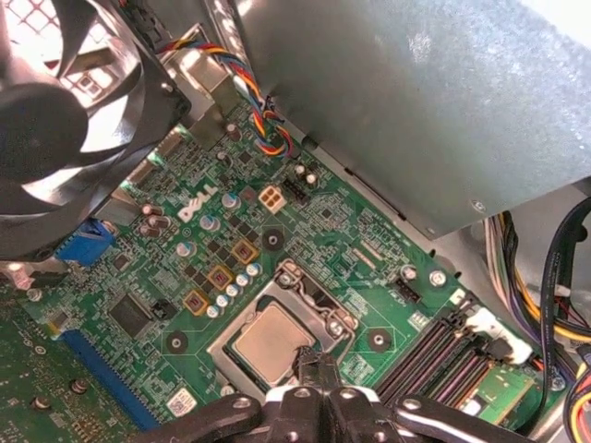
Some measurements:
**Question:** I'm wondering how far the spot at pixel <105, 402> is from the green motherboard seen at <305, 222>.
(A) 72 mm (B) 254 mm (C) 135 mm
**Answer:** C

**Question:** Distance of the green motherboard seen at <305, 222> from the lens?
(A) 106 mm (B) 202 mm
**Answer:** B

**Question:** What's the length of the vector from the spot at pixel <505, 311> to the spot at pixel <101, 365>?
(A) 117 mm (B) 218 mm
**Answer:** B

**Question:** Looking at this photo, what's the depth of the spot at pixel <418, 137>?
(A) 83 mm (B) 121 mm (C) 39 mm (D) 57 mm
**Answer:** B

**Question:** Along the viewing direction, how far away is the spot at pixel <346, 293>?
(A) 617 mm (B) 195 mm (C) 420 mm (D) 286 mm
**Answer:** B

